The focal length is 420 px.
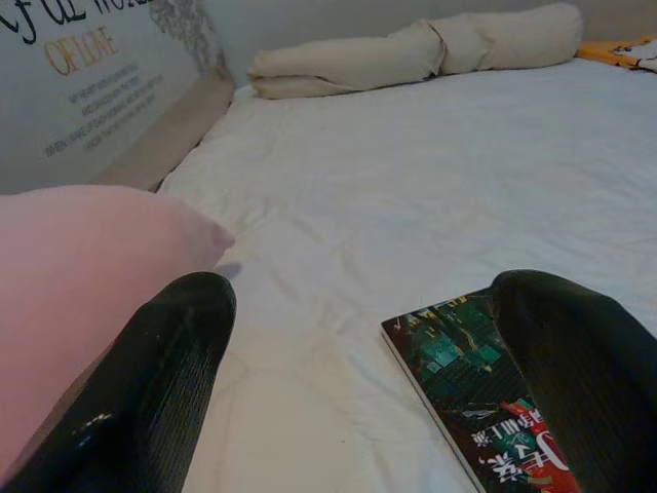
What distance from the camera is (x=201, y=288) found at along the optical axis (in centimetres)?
9.0

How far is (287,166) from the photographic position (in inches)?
28.75

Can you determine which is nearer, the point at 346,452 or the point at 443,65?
the point at 346,452

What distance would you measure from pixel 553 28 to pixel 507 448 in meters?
1.106

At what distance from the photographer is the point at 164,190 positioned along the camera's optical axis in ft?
2.322

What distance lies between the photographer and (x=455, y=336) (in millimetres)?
349

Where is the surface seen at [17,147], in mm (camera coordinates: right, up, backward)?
(-366, 114, -492)

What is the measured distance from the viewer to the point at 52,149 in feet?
1.792

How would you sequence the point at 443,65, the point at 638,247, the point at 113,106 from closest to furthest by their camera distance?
1. the point at 638,247
2. the point at 113,106
3. the point at 443,65

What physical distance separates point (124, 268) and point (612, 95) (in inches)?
37.15

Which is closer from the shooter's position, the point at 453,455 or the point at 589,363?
the point at 589,363

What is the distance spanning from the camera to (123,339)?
6.8cm

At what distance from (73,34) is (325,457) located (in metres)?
0.689

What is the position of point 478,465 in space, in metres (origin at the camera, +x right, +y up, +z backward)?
(0.093, -0.138, -0.263)

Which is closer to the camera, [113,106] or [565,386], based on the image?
[565,386]

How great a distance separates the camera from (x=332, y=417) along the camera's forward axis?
30.7cm

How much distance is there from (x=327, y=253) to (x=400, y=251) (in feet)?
0.275

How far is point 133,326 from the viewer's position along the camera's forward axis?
0.072 meters

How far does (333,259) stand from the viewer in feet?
1.576

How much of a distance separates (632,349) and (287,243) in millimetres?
464

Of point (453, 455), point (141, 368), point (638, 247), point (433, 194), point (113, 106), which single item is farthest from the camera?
point (113, 106)

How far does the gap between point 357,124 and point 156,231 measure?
61.3 cm

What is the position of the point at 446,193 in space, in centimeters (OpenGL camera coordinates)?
(15.8, 7.1, -58.0)
